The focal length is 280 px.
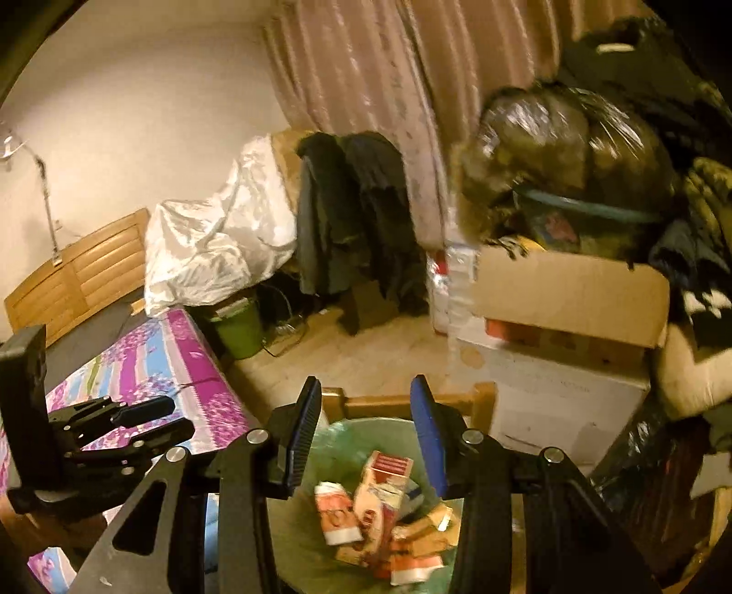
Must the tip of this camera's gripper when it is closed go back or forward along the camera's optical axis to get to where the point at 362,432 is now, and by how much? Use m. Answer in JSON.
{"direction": "forward", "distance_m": 0.213}

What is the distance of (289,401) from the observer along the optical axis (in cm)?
115.3

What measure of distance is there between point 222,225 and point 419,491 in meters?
1.596

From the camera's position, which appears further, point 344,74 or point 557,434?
point 344,74

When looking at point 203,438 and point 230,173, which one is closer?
point 203,438

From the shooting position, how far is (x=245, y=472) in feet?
0.203

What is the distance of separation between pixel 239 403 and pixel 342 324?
3.842ft

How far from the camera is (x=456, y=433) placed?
0.083m

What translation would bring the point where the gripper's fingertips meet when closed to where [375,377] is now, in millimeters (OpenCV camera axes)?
(42, 251, 1086)

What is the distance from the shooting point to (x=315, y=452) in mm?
326

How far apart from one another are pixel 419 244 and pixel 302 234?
506mm

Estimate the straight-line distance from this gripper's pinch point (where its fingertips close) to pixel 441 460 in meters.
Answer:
0.061

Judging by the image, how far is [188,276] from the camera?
1.163m

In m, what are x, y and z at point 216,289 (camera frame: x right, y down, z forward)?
(-0.731, -0.109, 1.243)

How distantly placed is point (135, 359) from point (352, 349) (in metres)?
1.007

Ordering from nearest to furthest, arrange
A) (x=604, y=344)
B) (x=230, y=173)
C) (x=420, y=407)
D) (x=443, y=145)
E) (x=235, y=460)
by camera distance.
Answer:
(x=235, y=460), (x=420, y=407), (x=604, y=344), (x=443, y=145), (x=230, y=173)

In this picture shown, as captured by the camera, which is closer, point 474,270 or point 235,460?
point 235,460

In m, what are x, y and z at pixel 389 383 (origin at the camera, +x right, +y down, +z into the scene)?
(0.098, 0.302, 1.172)

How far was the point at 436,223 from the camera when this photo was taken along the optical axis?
1.091 meters

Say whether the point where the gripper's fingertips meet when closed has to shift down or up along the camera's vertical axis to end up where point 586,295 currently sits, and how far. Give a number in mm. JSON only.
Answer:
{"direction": "up", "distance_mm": 63}

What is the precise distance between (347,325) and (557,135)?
54.97 inches

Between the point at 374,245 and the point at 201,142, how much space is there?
1.636 meters

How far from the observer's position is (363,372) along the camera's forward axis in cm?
125.4

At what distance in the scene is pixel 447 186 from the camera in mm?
1028

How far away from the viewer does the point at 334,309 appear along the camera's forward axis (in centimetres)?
181.7

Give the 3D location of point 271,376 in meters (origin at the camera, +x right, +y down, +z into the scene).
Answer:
(-0.470, 0.318, 1.318)

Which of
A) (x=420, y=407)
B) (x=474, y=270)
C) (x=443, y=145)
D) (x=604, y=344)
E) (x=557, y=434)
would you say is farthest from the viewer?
(x=443, y=145)
